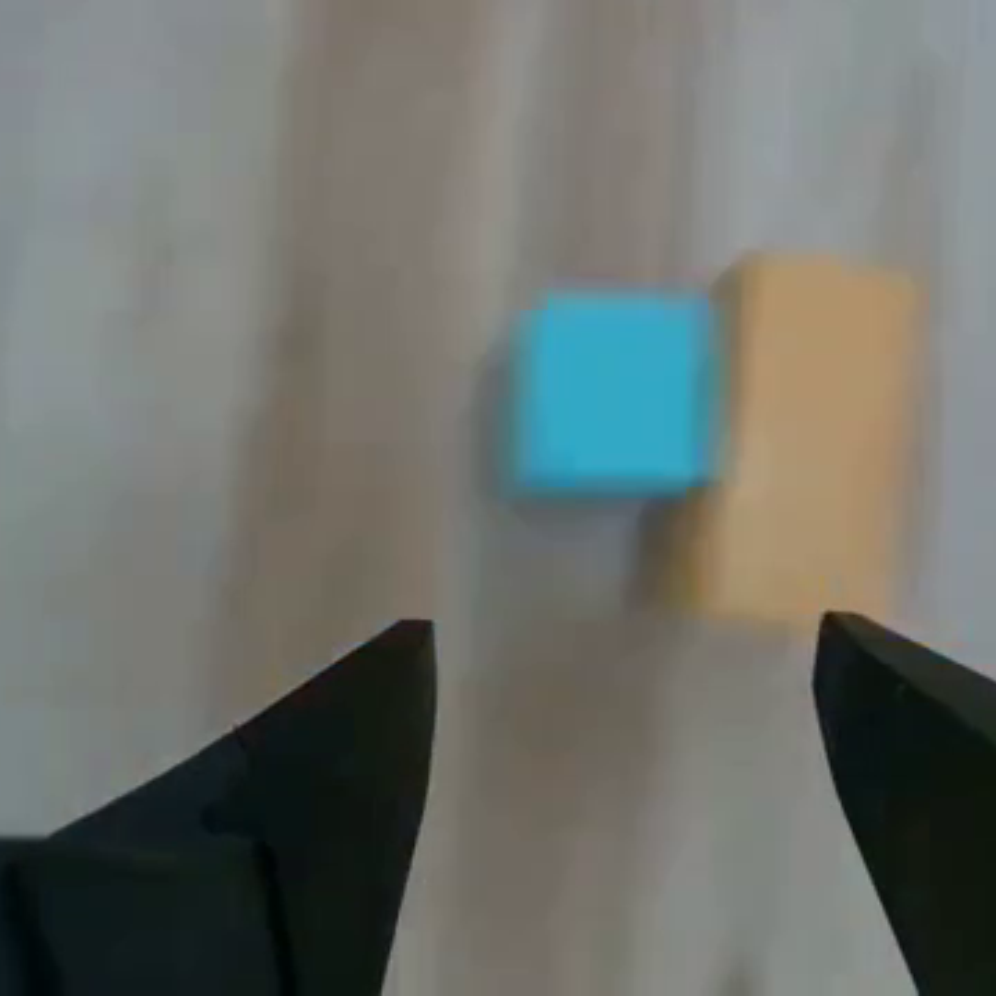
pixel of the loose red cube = Not in view.
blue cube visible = True.
